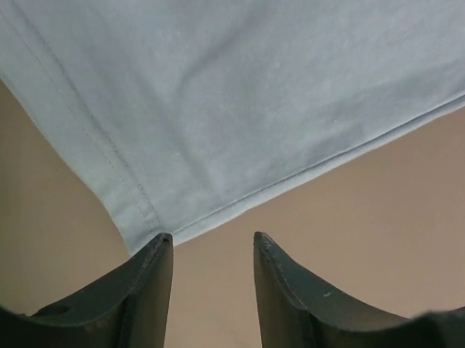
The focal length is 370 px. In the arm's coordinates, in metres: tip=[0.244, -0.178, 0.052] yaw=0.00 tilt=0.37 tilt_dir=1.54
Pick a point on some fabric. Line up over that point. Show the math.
Fabric: at (195, 93)
Where the gripper would land: (211, 193)
Error right in the image ≈ -0.006 m
Error up in the image ≈ 0.051 m
Image right, in the arm's axes = (cos(yaw), sin(yaw)) = (cos(0.00), sin(0.00)) = (1.000, 0.000)
Image up, in the arm's axes = (-sin(yaw), cos(yaw)) = (0.000, 1.000)
Move = error right × image right + error up × image up = -0.006 × (1.000, 0.000) + 0.051 × (0.000, 1.000) = (-0.006, 0.051) m
New position = tip + move = (0.244, -0.178) + (-0.006, 0.051) = (0.238, -0.127) m
Length of the move = √((-0.006)² + 0.051²) = 0.051 m
Lined up before moving (within 0.02 m)? 0.051 ≥ 0.02, so no
